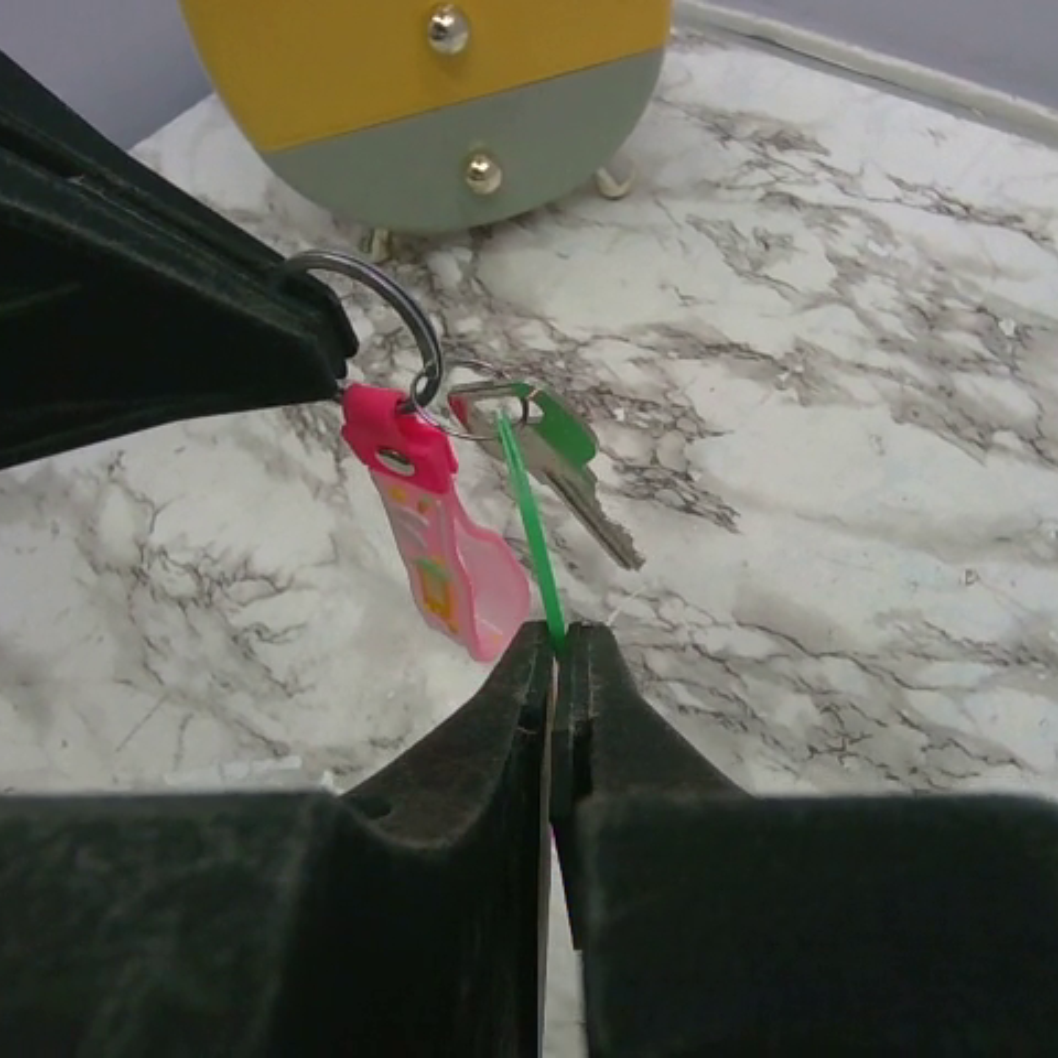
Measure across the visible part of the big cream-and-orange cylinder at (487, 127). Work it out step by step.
Physical span ≈ 20.5 cm
Edges: (241, 127), (633, 127)
Span in the image = 633 - 241 = 392 px
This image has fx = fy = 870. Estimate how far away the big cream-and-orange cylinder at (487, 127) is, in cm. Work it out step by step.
Depth = focal length * physical span / span in the image = 870 * 20.5 / 392 = 45.5 cm
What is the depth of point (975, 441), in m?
0.412
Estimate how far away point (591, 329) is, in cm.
48.1
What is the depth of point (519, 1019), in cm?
7.6
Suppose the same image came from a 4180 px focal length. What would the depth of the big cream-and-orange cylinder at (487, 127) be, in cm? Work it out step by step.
Depth = focal length * physical span / span in the image = 4180 * 20.5 / 392 = 218.6 cm
